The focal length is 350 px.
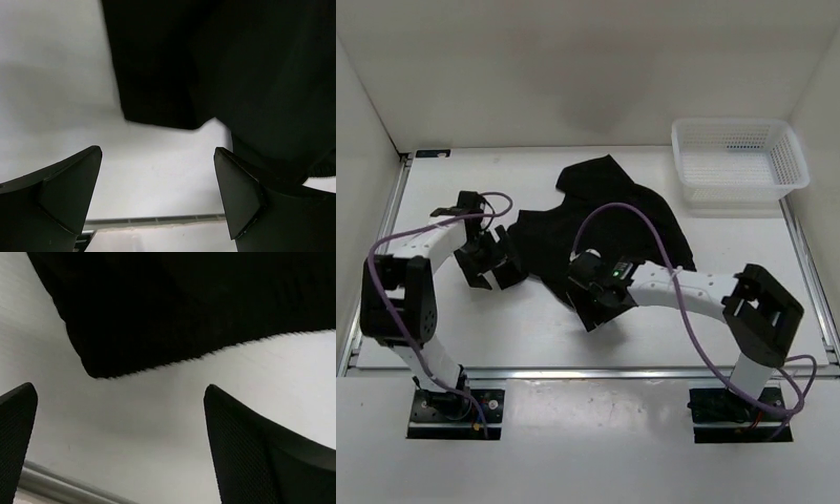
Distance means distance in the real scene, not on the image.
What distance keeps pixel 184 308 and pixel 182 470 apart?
0.11 m

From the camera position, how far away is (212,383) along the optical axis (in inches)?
7.25

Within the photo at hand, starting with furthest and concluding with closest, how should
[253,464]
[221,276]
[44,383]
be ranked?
[44,383] → [221,276] → [253,464]

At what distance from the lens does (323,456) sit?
81mm

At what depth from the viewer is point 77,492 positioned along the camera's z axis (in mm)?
231

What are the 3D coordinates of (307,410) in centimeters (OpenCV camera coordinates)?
(7.7, 1.8, 20.1)

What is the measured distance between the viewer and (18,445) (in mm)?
126

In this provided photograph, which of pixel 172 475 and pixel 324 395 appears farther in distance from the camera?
pixel 172 475

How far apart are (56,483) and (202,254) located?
6.74 inches

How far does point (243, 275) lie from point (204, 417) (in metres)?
0.08

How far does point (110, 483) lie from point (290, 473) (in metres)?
0.17

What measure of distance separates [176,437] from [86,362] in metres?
0.07

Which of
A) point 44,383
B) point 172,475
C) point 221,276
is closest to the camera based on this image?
point 221,276

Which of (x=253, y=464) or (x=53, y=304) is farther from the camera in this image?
(x=53, y=304)

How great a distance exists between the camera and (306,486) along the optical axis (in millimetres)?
67

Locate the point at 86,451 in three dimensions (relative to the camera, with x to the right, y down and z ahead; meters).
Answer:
(-0.050, 0.045, 0.209)

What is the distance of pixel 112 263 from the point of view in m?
0.14

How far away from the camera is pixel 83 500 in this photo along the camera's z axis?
23.7cm

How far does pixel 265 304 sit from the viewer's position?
15.8cm

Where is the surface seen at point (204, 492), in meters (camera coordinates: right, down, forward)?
(0.024, 0.076, 0.238)

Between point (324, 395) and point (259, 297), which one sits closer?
point (259, 297)

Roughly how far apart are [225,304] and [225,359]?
0.03 m

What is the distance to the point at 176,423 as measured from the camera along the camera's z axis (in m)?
0.20
